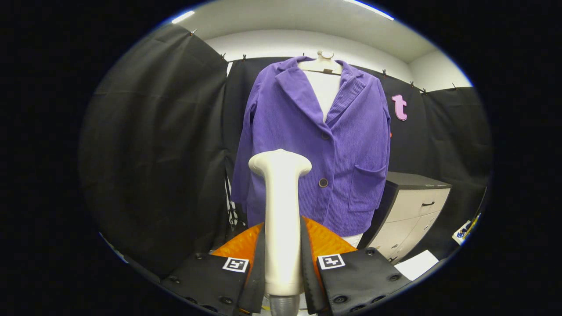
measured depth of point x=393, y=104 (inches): 35.3
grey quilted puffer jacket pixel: can't see any grey quilted puffer jacket
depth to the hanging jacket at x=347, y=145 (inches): 13.2
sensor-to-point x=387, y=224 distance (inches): 15.2
